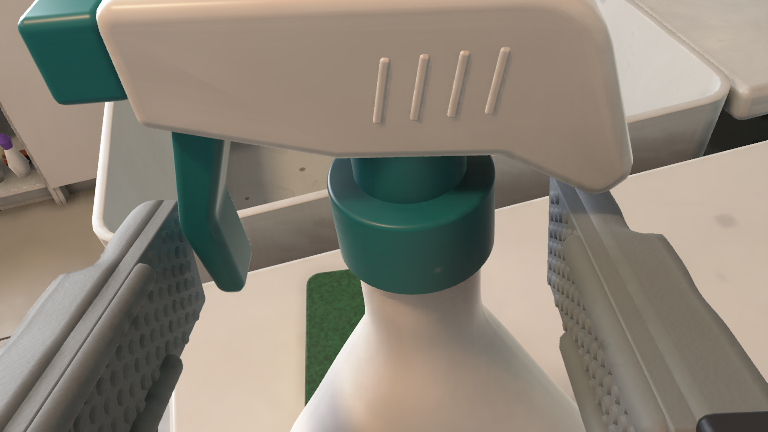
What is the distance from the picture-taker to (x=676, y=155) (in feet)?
1.72

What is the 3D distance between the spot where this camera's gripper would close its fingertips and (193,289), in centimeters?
4.2

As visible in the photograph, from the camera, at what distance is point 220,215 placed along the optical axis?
0.440 feet

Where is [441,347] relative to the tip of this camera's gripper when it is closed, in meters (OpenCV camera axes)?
(0.017, 0.024, -0.006)

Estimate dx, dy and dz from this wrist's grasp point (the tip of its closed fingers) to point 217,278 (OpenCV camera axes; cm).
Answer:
(-3.2, 0.8, -1.2)

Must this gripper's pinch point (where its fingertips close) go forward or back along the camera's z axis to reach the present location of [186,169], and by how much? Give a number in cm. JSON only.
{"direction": "back", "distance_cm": 3.2}

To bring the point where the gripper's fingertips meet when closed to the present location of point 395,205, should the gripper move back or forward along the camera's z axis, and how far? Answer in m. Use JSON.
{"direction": "back", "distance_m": 0.032}

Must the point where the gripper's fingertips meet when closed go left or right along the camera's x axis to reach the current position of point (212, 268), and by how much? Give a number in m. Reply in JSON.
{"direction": "left", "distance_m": 0.032}

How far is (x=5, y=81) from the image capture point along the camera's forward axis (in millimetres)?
1589

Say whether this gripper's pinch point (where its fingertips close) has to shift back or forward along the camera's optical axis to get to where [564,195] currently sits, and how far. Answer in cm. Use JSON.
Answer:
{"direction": "back", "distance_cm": 2.0}

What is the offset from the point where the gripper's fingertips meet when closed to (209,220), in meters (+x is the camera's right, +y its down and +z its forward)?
(-0.031, -0.004, -0.023)

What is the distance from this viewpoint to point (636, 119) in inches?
19.16

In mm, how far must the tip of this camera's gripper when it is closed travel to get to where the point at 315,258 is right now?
281

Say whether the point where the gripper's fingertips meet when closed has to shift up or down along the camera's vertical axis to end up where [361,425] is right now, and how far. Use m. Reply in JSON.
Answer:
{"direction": "down", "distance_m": 0.047}

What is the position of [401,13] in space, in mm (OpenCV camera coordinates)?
(2, -29, 95)

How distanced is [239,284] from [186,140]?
0.128ft

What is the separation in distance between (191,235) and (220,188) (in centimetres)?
1.2

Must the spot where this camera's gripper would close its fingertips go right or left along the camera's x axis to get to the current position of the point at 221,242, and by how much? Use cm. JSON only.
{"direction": "left", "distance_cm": 2.9}

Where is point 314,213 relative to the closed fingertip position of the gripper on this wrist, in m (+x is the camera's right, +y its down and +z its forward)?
(-0.045, -0.007, 0.315)
